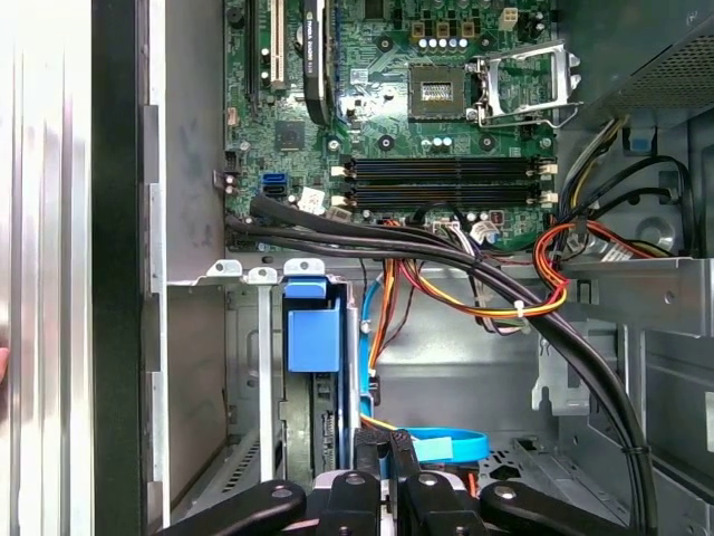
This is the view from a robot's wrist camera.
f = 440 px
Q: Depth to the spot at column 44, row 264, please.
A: 34.8 centimetres
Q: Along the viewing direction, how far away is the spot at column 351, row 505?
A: 9.8 centimetres
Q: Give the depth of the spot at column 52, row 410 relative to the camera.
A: 34.8 centimetres
